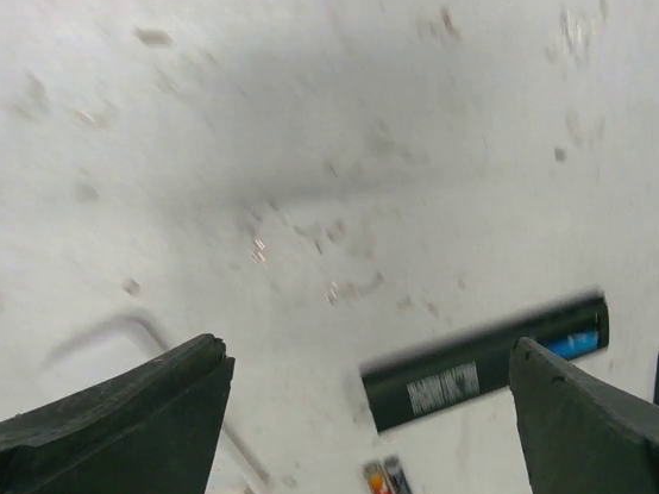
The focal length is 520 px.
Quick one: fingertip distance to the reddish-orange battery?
7 inches
